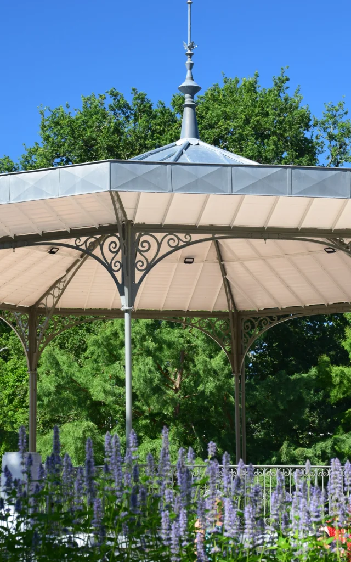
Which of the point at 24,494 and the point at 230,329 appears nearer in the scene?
the point at 24,494

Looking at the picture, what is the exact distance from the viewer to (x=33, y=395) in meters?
16.4

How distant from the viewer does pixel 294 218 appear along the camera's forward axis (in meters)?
11.0

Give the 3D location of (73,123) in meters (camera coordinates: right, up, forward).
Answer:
(-4.22, 6.51, 31.39)

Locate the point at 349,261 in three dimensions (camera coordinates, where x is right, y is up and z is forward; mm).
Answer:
(3399, 381, 14828)

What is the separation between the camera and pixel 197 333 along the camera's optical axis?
24.8 metres

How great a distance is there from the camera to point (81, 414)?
80.3ft

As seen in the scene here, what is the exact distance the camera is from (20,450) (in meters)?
5.42

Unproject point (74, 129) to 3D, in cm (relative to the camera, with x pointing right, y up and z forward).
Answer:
(-416, 624, 3127)

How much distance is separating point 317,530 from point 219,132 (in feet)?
84.6

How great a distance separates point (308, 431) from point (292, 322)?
4330 mm

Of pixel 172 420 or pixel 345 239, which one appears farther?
pixel 172 420

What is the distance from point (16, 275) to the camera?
48.9 feet

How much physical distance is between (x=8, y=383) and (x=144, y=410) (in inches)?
296

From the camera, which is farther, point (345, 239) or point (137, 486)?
point (345, 239)

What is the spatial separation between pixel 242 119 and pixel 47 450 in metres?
14.9

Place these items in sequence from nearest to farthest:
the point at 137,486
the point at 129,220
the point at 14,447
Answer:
the point at 137,486 → the point at 129,220 → the point at 14,447

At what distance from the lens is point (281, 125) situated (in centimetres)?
3027

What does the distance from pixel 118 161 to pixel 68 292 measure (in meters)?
7.50

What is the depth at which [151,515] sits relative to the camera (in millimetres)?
5277

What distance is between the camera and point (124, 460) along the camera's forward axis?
18.2ft

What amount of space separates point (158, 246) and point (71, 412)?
51.5ft

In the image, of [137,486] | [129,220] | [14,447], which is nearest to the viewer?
[137,486]
